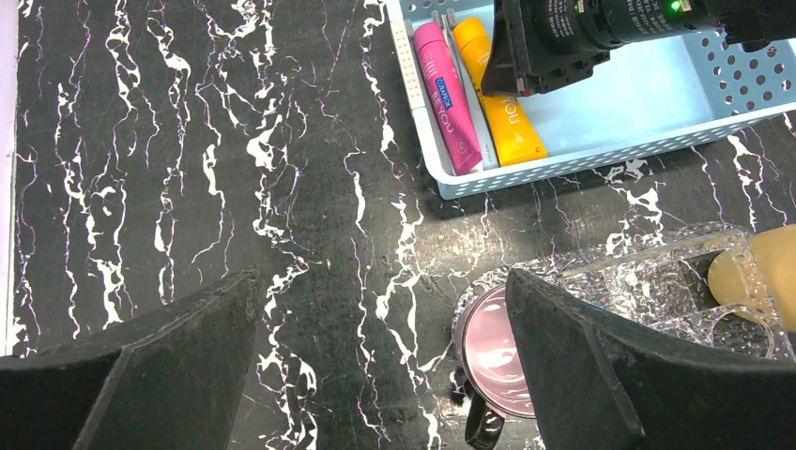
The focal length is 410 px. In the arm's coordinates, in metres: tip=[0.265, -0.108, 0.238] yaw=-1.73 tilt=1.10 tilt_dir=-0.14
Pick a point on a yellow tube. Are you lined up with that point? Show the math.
Yellow tube: at (518, 142)
Where the gripper would land if it went straight down: (399, 302)
Gap right in the picture ≈ 0.108 m
Gap up in the picture ≈ 0.140 m
Picture right, in the arm's axes = (cos(yaw), sin(yaw)) = (cos(-1.73), sin(-1.73)) = (-0.159, -0.987)
Picture up, in the arm's axes = (-sin(yaw), cos(yaw)) = (0.987, -0.159)
Move = gap right × picture right + gap up × picture up = 0.108 × (-0.159, -0.987) + 0.140 × (0.987, -0.159) = (0.121, -0.129) m
Target = tip + move = (0.265, -0.108) + (0.121, -0.129) = (0.386, -0.237) m
Length of the move = √(0.121² + (-0.129)²) = 0.177 m
Lined up (within 0.02 m)? 0.177 ≥ 0.02, so no
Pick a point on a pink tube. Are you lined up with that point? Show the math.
Pink tube: at (443, 83)
Where the gripper would land if it went straight down: (399, 302)
Gap right in the picture ≈ 0.042 m
Gap up in the picture ≈ 0.193 m
Picture right, in the arm's axes = (cos(yaw), sin(yaw)) = (cos(-1.73), sin(-1.73)) = (-0.159, -0.987)
Picture up, in the arm's axes = (-sin(yaw), cos(yaw)) = (0.987, -0.159)
Move = gap right × picture right + gap up × picture up = 0.042 × (-0.159, -0.987) + 0.193 × (0.987, -0.159) = (0.184, -0.072) m
Target = tip + move = (0.265, -0.108) + (0.184, -0.072) = (0.449, -0.180) m
Length of the move = √(0.184² + (-0.072)²) = 0.198 m
Lined up (within 0.02 m)? 0.198 ≥ 0.02, so no
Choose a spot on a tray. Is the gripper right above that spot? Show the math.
Tray: at (681, 89)
Where the gripper would land if it went straight down: (399, 302)
Gap right in the picture ≈ 0.270 m
Gap up in the picture ≈ 0.197 m
Picture right, in the arm's axes = (cos(yaw), sin(yaw)) = (cos(-1.73), sin(-1.73)) = (-0.159, -0.987)
Picture up, in the arm's axes = (-sin(yaw), cos(yaw)) = (0.987, -0.159)
Move = gap right × picture right + gap up × picture up = 0.270 × (-0.159, -0.987) + 0.197 × (0.987, -0.159) = (0.152, -0.298) m
Target = tip + move = (0.265, -0.108) + (0.152, -0.298) = (0.417, -0.406) m
Length of the move = √(0.152² + (-0.298)²) = 0.335 m
Lined up (within 0.02 m)? 0.335 ≥ 0.02, so no
